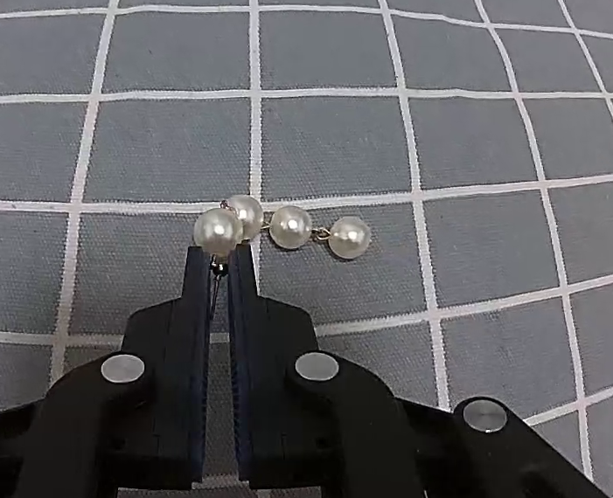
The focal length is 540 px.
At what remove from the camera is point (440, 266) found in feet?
0.510

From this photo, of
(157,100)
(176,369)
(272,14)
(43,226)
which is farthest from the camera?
(272,14)

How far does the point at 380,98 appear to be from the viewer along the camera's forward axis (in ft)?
0.563

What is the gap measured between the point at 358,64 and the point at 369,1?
0.034m

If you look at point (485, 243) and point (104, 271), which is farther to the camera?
point (485, 243)

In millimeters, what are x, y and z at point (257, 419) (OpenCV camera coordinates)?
(-6, 23, 70)

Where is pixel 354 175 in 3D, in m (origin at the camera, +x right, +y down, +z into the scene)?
(0.014, -0.022, 0.159)

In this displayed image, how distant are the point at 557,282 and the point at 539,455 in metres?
0.113

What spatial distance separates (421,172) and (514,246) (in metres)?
0.039

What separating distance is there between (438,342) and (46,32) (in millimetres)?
157

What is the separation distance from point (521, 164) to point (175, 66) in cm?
12.2

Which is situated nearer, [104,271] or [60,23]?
[104,271]

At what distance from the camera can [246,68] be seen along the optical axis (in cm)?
16.5

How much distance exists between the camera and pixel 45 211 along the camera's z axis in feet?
0.441

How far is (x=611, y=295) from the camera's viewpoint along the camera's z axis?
0.166 meters

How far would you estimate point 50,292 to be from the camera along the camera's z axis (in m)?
0.128

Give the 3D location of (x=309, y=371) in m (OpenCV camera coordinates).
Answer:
(0.001, 0.018, 0.077)

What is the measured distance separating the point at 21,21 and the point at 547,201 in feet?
0.630

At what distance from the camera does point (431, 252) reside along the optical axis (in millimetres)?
156

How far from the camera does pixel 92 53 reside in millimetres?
155

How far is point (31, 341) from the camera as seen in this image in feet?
0.402

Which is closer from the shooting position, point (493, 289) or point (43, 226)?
point (43, 226)

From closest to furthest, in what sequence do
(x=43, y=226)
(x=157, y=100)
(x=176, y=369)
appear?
(x=176, y=369), (x=43, y=226), (x=157, y=100)
